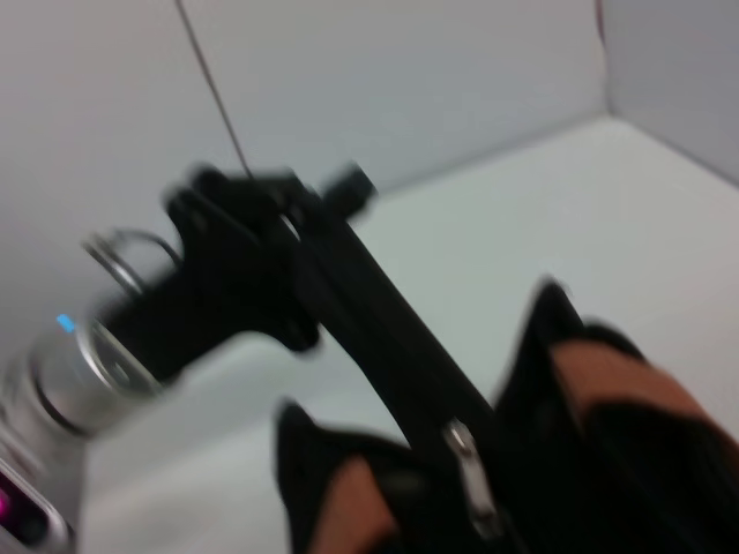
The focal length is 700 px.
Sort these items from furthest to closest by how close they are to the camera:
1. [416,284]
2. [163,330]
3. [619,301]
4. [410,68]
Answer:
1. [410,68]
2. [416,284]
3. [619,301]
4. [163,330]

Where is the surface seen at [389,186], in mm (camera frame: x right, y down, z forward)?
(14, -104, 781)

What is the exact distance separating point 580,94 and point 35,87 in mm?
555

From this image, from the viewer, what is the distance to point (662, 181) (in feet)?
2.180

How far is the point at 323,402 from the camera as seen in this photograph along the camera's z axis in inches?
20.94

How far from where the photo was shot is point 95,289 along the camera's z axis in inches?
29.58

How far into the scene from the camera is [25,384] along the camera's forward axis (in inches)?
13.06

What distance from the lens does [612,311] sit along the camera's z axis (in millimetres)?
538

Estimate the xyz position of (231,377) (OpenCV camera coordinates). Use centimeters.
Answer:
(-12.1, 8.2, 58.1)

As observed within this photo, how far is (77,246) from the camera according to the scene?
0.722 metres

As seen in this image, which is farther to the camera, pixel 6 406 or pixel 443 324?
pixel 443 324

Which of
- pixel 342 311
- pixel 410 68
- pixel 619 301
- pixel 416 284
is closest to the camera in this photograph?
pixel 342 311

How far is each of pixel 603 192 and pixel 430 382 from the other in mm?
474

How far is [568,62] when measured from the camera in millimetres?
760

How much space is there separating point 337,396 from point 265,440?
0.062m

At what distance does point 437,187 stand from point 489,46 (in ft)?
0.502

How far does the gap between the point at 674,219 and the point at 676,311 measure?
122mm

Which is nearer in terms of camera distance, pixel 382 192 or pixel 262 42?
pixel 262 42

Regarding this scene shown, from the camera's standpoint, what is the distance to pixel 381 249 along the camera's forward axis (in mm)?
684

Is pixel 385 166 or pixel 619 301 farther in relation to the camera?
pixel 385 166

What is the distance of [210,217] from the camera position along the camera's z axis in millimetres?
293

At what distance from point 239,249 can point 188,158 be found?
1.451 ft

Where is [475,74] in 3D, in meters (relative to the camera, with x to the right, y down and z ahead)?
(0.103, -0.215, 0.739)
